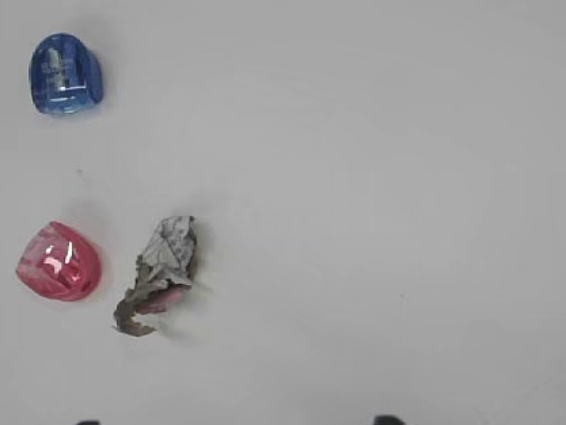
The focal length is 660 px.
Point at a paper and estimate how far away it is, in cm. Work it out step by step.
Position in the image: (163, 266)
Opposite edges: (137, 335), (187, 217)
Apparent size = √((187 − 137)² + (335 − 217)²) = 128 px
Real size ≈ 6.7 cm
Distance from the camera = focal length × real size / apparent size = 660 × 6.7 / 128 = 34.5 cm
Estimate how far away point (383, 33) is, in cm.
34.3
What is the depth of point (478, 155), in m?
0.329
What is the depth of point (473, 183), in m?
0.329
